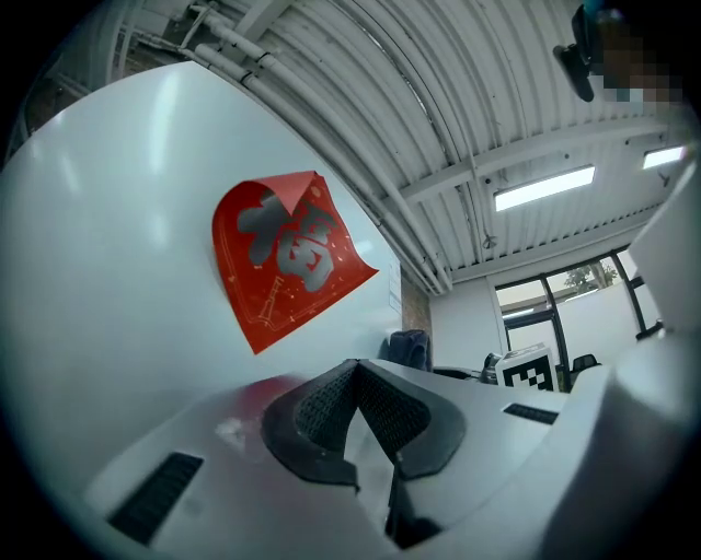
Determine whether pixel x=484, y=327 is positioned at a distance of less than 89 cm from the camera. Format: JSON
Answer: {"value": false}
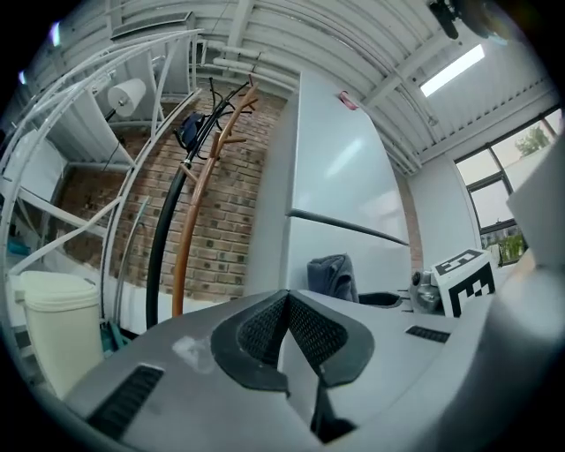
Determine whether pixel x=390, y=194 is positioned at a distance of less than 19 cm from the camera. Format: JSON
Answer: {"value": false}
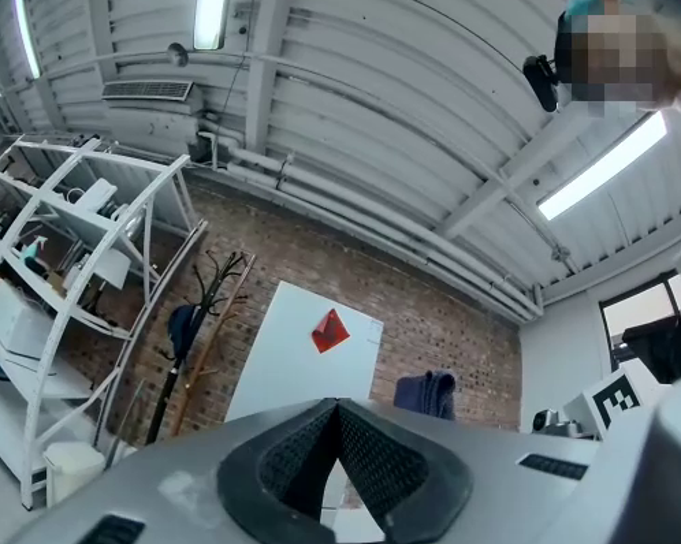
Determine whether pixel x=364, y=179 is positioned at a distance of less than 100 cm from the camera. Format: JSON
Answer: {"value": false}
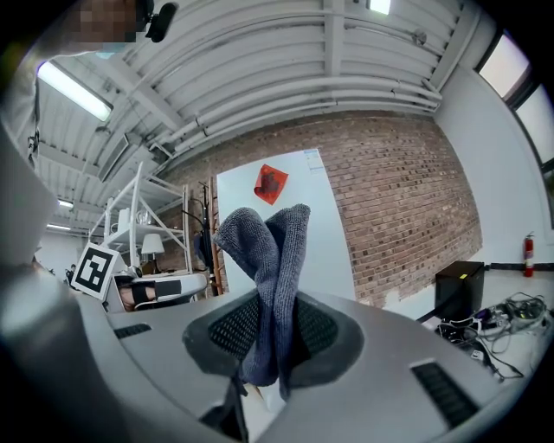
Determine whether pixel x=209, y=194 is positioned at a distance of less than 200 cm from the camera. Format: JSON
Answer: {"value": true}
